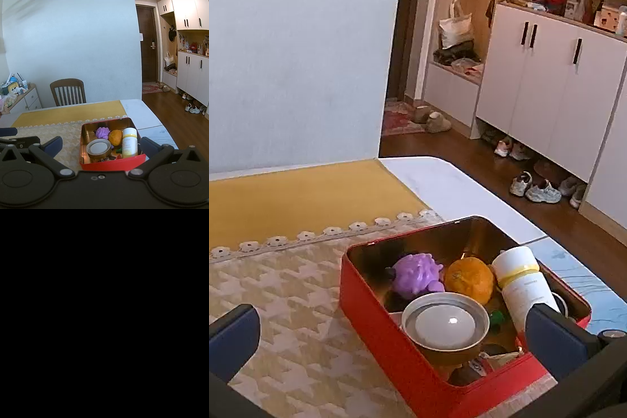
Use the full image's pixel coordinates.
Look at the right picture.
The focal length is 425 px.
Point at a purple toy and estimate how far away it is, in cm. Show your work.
Pixel: (417, 275)
Endpoints: (392, 279), (441, 275)
Span in the image = √((441 − 392)² + (279 − 275)²) = 49 px
Actual span ≈ 4.7 cm
Distance from the camera = focal length × actual span ÷ span in the image = 425 × 4.7 ÷ 49 = 40.8 cm
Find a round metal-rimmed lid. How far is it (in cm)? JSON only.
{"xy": [446, 321], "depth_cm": 35.9}
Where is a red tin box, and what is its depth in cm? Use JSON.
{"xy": [392, 349], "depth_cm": 33.2}
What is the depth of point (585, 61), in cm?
195.4
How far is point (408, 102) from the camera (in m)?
3.25
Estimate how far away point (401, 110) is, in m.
3.13
